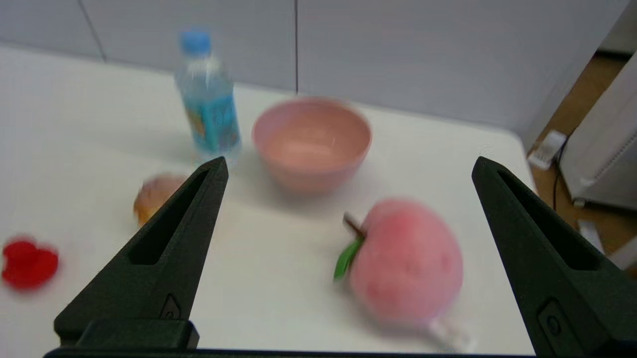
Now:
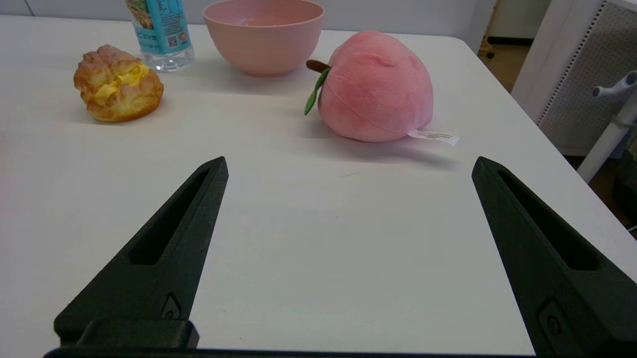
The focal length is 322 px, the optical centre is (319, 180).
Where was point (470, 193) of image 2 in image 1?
out of view
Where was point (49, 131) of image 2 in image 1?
[109, 248]
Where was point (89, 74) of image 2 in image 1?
[146, 208]
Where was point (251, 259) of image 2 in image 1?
out of view
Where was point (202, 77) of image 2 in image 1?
[247, 178]
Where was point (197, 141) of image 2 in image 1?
[233, 283]
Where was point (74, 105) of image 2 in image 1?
[132, 210]
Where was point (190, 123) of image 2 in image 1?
[229, 253]
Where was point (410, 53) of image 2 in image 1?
[444, 246]
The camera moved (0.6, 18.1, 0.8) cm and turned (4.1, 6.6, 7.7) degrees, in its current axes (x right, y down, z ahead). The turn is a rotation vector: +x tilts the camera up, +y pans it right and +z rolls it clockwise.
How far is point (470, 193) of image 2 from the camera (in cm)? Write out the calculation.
In image 1: out of view, so can't triangulate
Estimated depth ≈ 25.8 cm
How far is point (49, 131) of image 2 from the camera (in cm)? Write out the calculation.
In image 1: (109, 248)
Lens distortion: small
Corrected for the turn = (109, 248) rotated by (-4.1, -6.6, -7.7) degrees = (60, 313)
Parallax in y = 313 - 131 = 182 px
Pixels from centre = 313 - 180 = 133 px
Depth = (focal length · move down - pixels from centre · move ahead) / parallax = (322 · 18.1 - 133 · 0.8) / 182 = (5828.2 - 106.4) / 182 = 5721.8 / 182 = 31.4 cm
